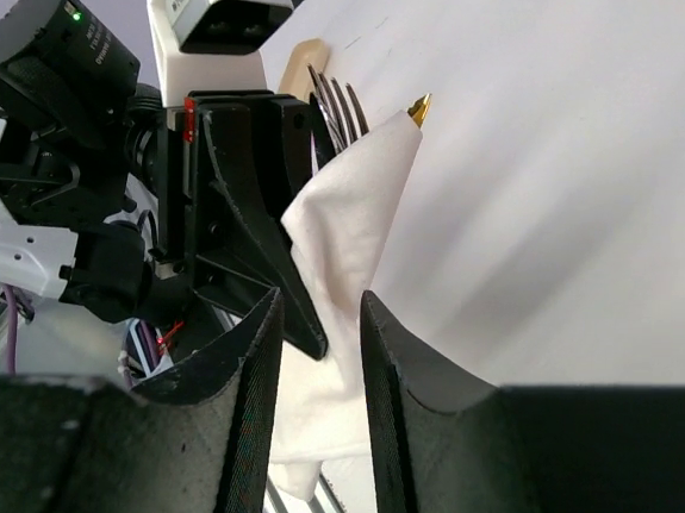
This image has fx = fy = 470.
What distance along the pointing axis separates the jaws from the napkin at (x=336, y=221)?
3.9 cm
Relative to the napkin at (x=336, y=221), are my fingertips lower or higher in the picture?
Lower
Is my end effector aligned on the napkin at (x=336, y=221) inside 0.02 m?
Yes
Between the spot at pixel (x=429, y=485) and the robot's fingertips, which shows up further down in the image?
The spot at pixel (x=429, y=485)
